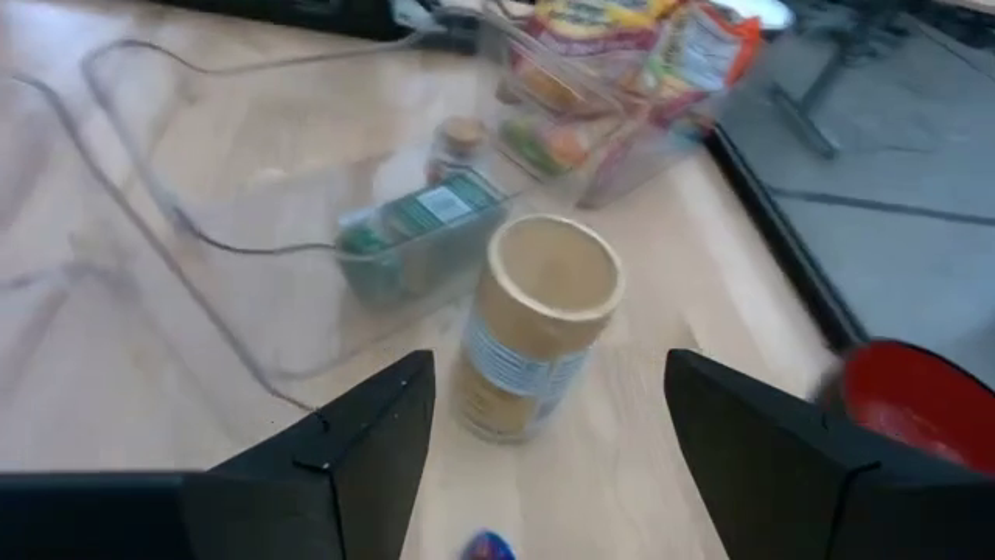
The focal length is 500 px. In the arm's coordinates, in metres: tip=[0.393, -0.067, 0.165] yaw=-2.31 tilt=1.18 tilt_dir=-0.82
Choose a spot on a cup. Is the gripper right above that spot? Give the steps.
Cup: at (529, 325)
Spot straight below the gripper: below the picture
Offset right in the picture ~ 0.015 m
Offset up in the picture ~ 0.069 m
Picture right, in the arm's axes = (cos(yaw), sin(yaw)) = (cos(-2.31), sin(-2.31)) = (-0.674, -0.739)
Picture up, in the arm's axes = (-sin(yaw), cos(yaw)) = (0.739, -0.674)
Move = offset right * picture right + offset up * picture up = 0.015 * (-0.674, -0.739) + 0.069 * (0.739, -0.674) = (0.041, -0.058) m
Goal = tip + move = (0.393, -0.067) + (0.041, -0.058) = (0.434, -0.125) m
Distance to move = sqrt(0.041**2 + (-0.058)**2) = 0.071 m
Lined up (within 0.02 m)? 0.071 >= 0.02, so no
